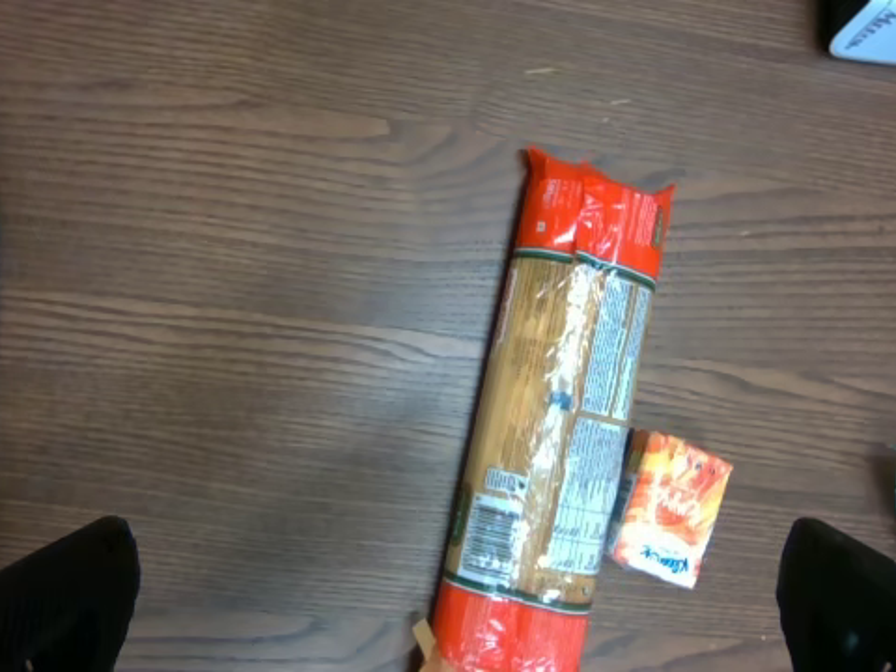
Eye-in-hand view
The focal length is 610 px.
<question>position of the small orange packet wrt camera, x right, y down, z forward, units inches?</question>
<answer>4.9, 3.0, 13.1</answer>
